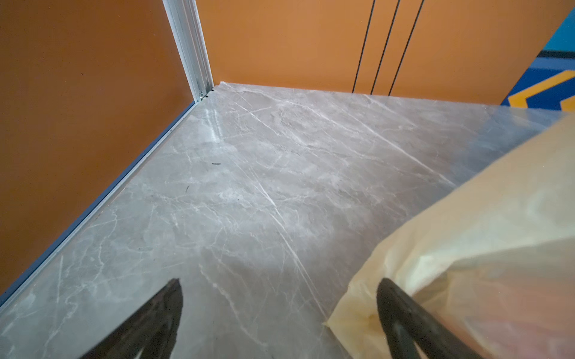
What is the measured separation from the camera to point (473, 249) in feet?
0.268

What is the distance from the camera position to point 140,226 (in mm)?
210

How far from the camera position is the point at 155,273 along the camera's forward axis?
178 millimetres

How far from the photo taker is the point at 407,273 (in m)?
0.101

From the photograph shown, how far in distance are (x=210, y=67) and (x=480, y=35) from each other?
50.3cm

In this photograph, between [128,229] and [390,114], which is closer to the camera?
[128,229]

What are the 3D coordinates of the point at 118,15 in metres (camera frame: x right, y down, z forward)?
(-0.223, -0.208, 0.277)

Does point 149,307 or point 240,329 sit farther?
point 240,329

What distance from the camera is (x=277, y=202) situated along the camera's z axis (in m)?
0.227

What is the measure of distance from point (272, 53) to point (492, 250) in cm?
43.5

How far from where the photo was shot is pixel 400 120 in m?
0.336

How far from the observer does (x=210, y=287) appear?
0.170m

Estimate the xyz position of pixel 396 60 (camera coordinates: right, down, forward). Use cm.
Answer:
(21.8, -20.3, 37.7)

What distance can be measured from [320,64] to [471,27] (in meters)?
0.243

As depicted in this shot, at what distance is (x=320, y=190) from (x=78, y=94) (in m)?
0.310

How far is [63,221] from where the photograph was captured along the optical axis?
23.9cm

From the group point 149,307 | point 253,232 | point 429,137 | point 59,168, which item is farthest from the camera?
point 429,137

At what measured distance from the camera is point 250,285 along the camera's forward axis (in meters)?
0.171

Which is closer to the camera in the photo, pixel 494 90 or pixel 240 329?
pixel 240 329

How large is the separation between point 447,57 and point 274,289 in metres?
0.458

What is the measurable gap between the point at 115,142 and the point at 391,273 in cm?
36.6

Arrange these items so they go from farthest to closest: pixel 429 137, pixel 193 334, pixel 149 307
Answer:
pixel 429 137 > pixel 193 334 > pixel 149 307

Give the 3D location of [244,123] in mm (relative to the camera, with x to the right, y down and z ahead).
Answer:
(-60, -84, 336)
